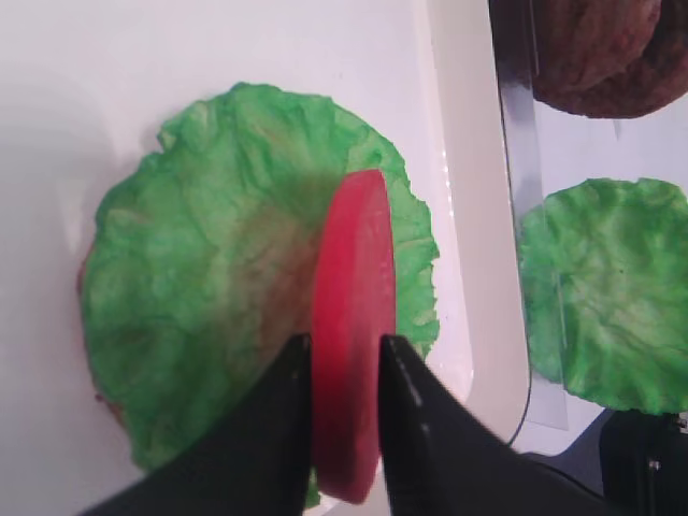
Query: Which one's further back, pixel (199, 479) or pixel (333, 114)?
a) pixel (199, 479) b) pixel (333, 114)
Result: b)
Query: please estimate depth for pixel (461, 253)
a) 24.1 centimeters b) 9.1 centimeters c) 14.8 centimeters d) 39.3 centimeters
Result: a)
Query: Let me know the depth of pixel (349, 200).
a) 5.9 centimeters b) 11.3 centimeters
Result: b)
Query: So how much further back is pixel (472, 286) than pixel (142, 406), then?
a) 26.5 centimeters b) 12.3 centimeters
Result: b)
